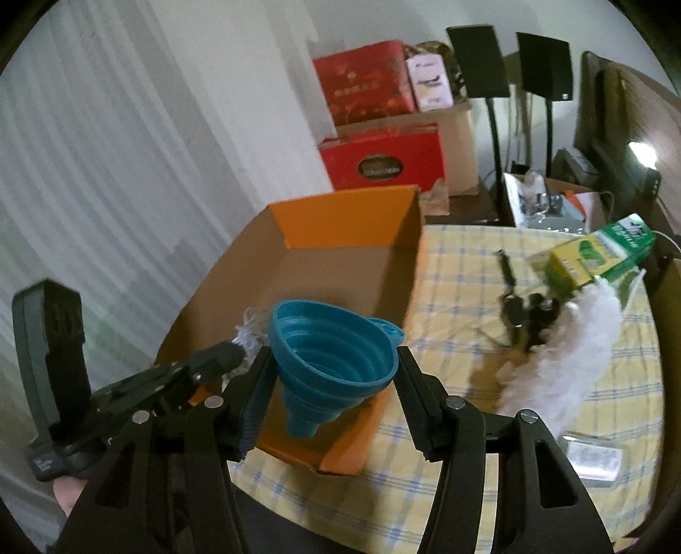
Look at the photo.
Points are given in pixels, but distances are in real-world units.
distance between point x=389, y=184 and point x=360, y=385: 62.8 cm.
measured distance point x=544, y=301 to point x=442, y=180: 44.9 cm.
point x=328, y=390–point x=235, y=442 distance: 4.0 cm.
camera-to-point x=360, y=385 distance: 8.8 cm.
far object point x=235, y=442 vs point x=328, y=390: Point x=328, y=390.
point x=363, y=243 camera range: 37.6 cm.
